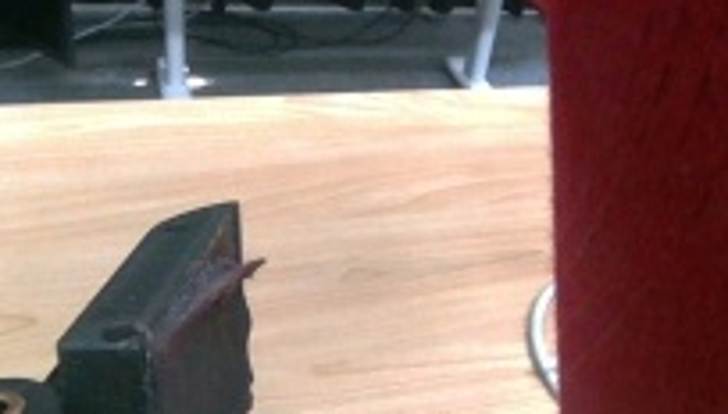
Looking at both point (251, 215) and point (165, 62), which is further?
point (165, 62)

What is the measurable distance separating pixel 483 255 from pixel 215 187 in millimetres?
150

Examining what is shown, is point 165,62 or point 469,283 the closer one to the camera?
point 469,283

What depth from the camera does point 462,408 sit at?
311mm

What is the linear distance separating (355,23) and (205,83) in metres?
0.586

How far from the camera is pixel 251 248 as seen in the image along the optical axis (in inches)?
15.21

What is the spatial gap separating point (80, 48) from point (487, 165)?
161.3 cm

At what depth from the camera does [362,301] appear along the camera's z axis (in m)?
0.361

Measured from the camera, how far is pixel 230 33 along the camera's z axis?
203.2cm

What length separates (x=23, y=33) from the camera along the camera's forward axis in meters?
1.649

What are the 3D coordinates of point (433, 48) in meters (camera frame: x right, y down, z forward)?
(0.192, -0.432, 2.137)

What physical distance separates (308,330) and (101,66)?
1635 mm

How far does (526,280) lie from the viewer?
1.278 ft

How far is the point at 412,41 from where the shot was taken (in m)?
2.164

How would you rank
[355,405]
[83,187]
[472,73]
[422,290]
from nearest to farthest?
[355,405], [422,290], [83,187], [472,73]

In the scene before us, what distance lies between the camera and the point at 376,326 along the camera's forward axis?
347mm

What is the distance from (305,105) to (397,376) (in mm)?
250

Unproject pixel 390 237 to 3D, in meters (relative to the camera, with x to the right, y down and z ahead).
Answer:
(0.014, 0.016, 0.406)

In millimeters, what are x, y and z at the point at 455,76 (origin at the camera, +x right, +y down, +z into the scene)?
(236, -334, 2008)

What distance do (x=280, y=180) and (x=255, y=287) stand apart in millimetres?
96

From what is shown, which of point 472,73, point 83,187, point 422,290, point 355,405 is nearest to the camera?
point 355,405

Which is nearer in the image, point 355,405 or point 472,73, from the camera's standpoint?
point 355,405

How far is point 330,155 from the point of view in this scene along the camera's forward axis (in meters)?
0.472
